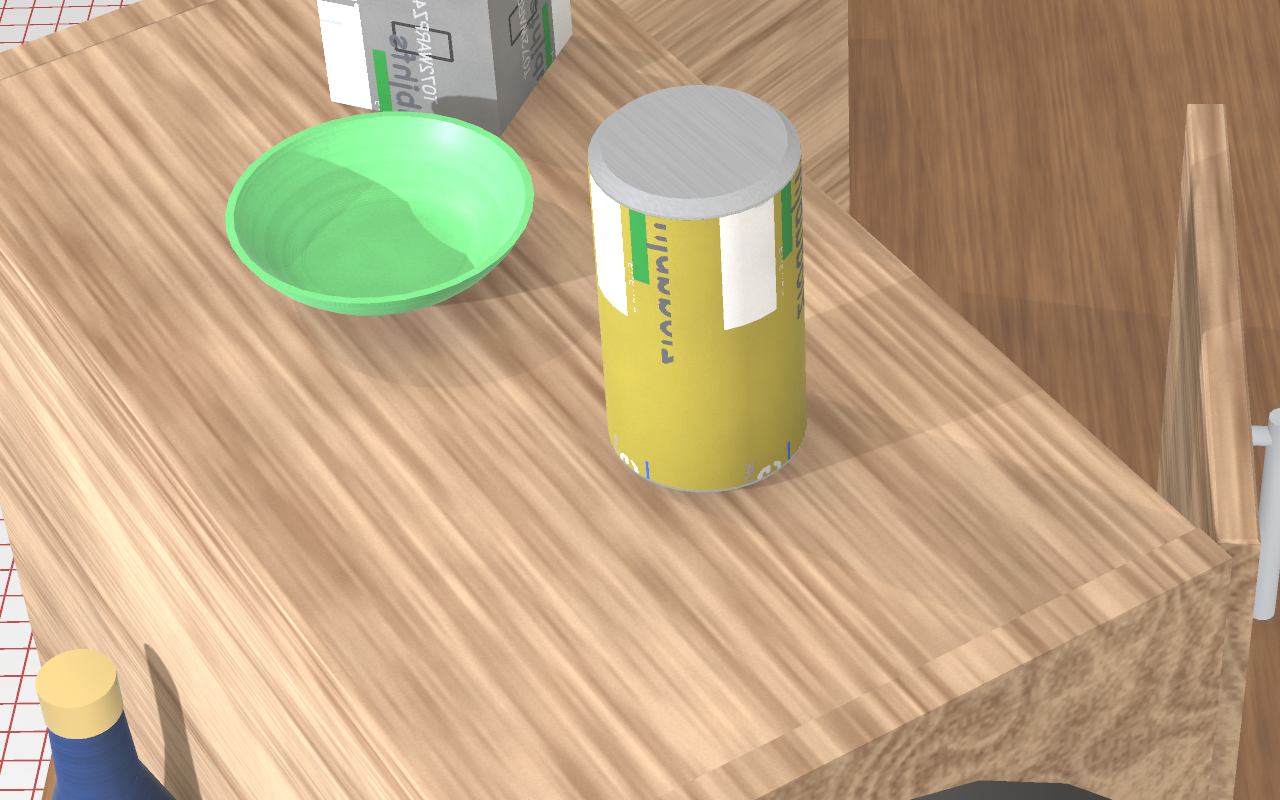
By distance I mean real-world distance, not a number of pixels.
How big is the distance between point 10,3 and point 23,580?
86.15 inches

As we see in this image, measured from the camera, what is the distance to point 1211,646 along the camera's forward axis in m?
1.04

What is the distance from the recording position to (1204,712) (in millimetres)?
1056

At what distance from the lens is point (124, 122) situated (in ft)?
3.99

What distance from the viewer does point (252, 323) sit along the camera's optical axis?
112.4cm

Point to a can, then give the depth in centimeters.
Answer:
(700,286), 98.4 centimeters

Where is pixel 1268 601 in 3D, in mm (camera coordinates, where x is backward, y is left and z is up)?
(-1314, -257, -83)

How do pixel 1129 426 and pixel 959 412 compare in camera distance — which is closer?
pixel 959 412

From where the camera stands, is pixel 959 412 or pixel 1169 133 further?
pixel 1169 133

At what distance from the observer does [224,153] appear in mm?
1198

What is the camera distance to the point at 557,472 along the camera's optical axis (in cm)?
105.8

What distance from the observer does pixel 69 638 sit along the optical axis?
53.31 inches

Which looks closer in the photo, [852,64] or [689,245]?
[689,245]

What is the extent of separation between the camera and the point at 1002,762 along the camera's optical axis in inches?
39.68

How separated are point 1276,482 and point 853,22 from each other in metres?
0.67

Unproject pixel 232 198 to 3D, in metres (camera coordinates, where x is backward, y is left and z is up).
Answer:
(-1.135, 0.144, 0.071)

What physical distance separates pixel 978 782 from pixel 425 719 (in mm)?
196

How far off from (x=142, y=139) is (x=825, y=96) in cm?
48.3
